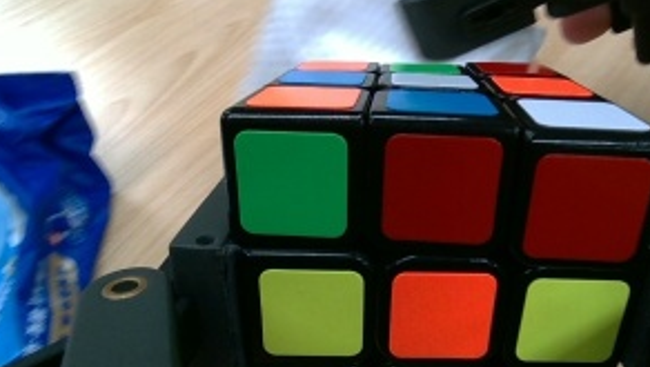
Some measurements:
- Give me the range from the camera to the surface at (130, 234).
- 22.0 centimeters
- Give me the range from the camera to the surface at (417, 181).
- 6.4 centimeters
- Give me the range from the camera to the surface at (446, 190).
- 6.4 centimeters
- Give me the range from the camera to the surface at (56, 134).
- 21.0 centimeters
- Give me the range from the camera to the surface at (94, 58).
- 29.8 centimeters
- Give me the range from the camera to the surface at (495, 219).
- 6.5 centimeters
